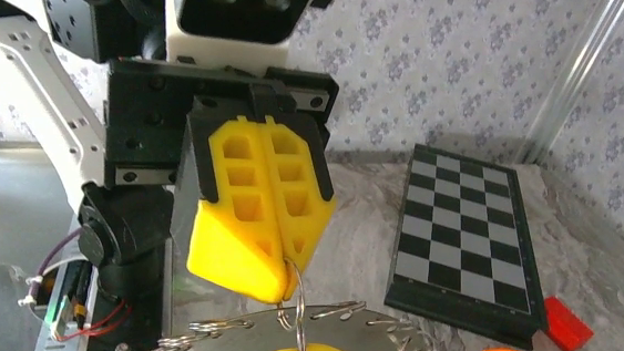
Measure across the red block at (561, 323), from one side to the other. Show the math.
Real size ≈ 3.9 cm
Edges: (550, 336), (572, 313)
Size in the image = sqrt((572 - 550)^2 + (336 - 313)^2) = 32 px
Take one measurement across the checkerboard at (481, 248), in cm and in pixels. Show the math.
Real size ≈ 17.8 cm
Edges: (400, 227), (533, 262)
Size in the image = sqrt((533 - 400)^2 + (262 - 227)^2) = 138 px
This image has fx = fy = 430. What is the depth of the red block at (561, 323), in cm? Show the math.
Distance from the camera = focal length * real size / size in the image = 430 * 3.9 / 32 = 52.4 cm
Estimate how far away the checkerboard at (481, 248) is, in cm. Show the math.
Distance from the camera = focal length * real size / size in the image = 430 * 17.8 / 138 = 55.5 cm
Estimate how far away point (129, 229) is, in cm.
39.3
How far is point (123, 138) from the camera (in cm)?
17.4
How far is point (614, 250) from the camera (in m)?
0.680
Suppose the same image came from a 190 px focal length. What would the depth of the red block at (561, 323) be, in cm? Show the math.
Distance from the camera = focal length * real size / size in the image = 190 * 3.9 / 32 = 23.2 cm
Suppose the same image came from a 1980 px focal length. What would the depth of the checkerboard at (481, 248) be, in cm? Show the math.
Distance from the camera = focal length * real size / size in the image = 1980 * 17.8 / 138 = 255.4 cm
